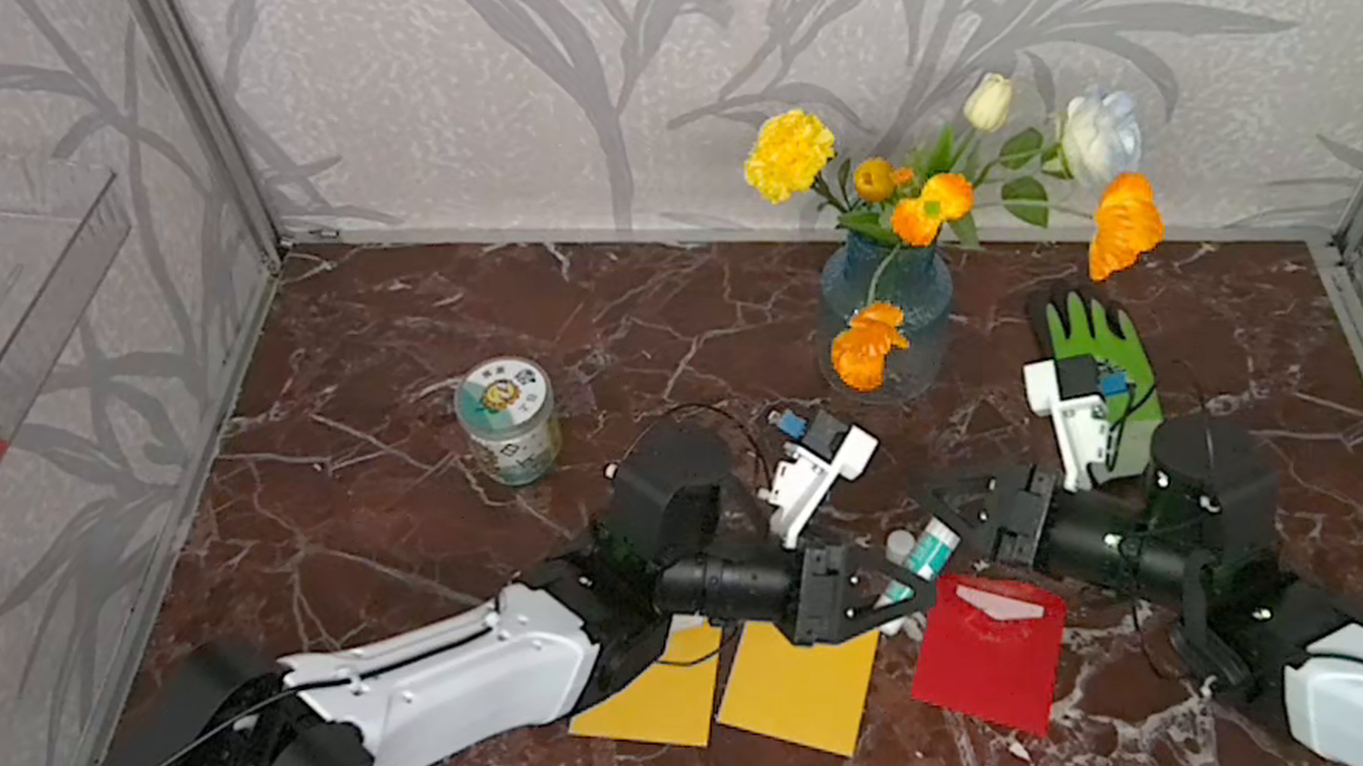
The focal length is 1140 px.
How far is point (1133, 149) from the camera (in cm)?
83.9
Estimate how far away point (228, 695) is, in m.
0.466
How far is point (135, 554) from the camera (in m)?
1.023
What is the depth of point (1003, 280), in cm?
120.2
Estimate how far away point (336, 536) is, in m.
1.006
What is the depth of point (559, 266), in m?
1.209
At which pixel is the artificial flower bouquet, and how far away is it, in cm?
(1094, 164), 83.2 cm
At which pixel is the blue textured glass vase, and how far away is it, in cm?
(915, 279), 101.4 cm
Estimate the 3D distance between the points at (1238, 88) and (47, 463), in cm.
112.5
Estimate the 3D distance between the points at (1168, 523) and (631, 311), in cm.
65.4
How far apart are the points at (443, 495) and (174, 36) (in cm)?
48.5
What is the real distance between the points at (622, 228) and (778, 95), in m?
0.248
